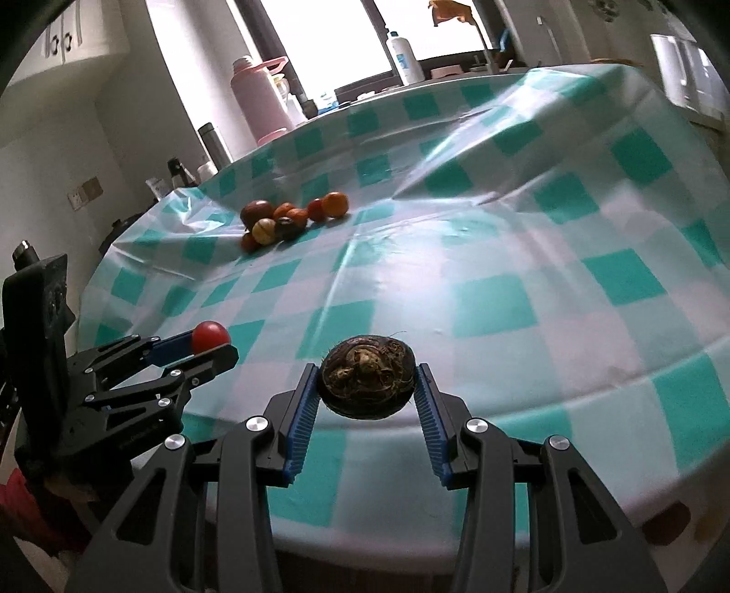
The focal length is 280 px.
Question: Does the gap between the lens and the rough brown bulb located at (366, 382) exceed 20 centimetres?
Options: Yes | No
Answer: No

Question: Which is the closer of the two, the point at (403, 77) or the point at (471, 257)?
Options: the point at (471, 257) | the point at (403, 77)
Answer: the point at (471, 257)

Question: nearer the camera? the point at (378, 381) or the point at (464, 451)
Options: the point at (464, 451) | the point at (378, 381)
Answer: the point at (464, 451)

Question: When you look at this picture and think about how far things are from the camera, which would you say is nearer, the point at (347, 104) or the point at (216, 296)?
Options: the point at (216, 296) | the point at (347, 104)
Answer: the point at (216, 296)

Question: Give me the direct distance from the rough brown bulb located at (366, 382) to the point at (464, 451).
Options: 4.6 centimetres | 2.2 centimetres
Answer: 4.6 centimetres

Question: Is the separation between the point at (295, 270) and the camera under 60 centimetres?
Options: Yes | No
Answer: Yes

